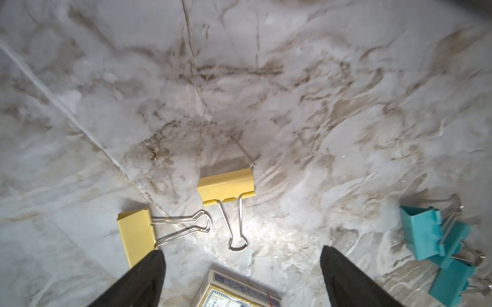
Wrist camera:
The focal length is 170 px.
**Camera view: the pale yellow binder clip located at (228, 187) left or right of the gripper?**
Left.

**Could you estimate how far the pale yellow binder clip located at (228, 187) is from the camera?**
About 0.160 m.

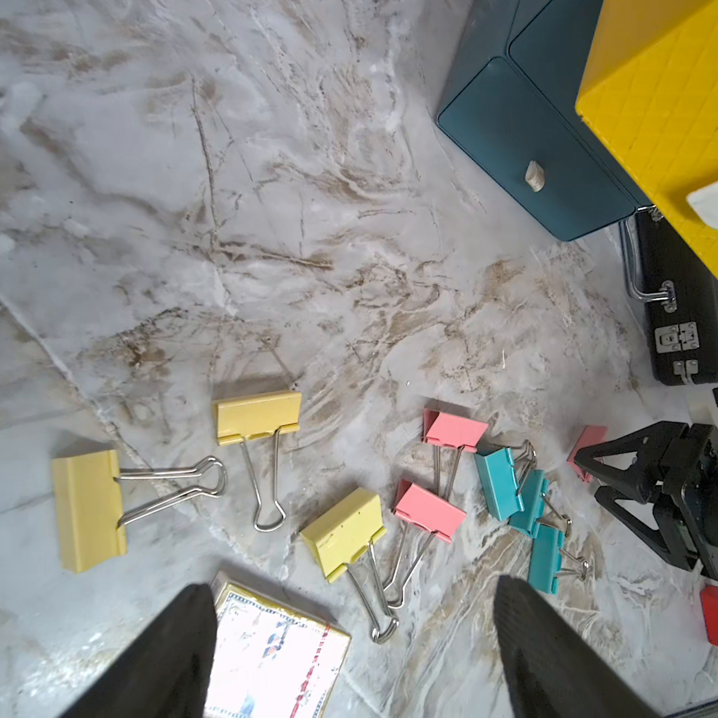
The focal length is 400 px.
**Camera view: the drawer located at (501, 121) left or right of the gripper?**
Right.

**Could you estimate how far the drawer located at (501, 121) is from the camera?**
About 0.331 m.

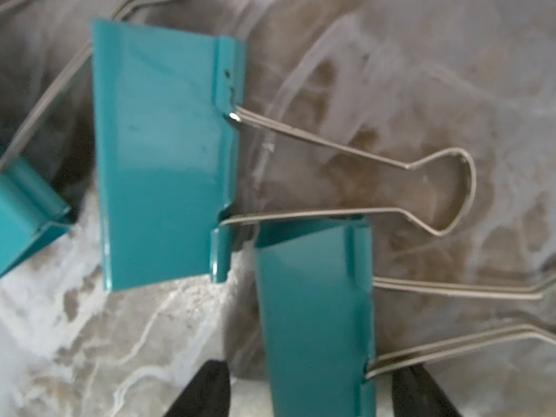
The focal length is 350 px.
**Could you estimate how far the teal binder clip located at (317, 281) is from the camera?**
About 0.075 m.

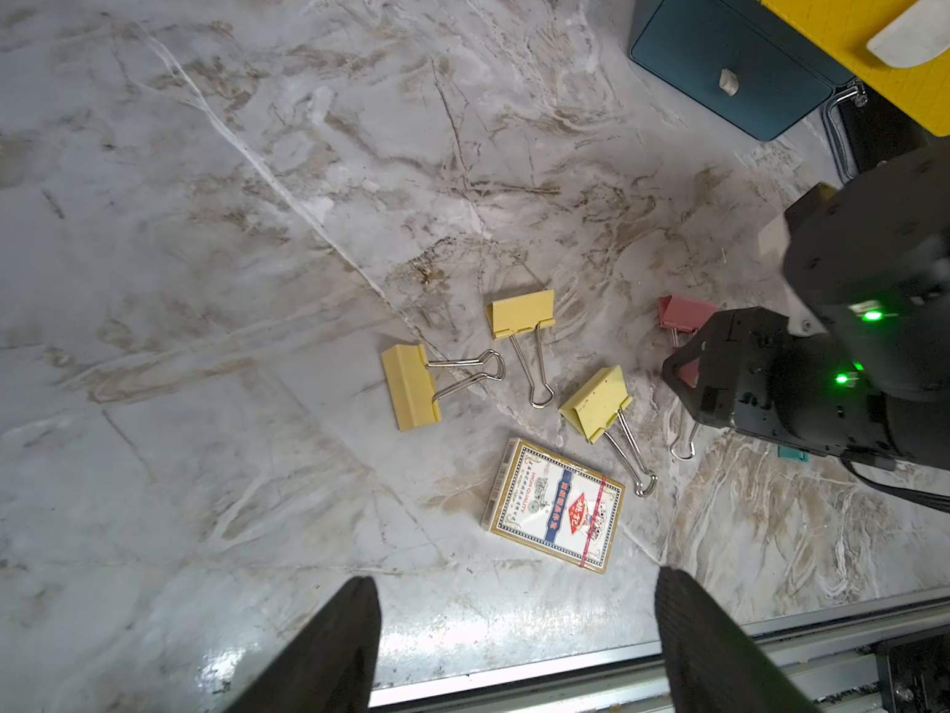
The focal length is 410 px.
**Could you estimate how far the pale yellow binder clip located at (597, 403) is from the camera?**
About 0.303 m.

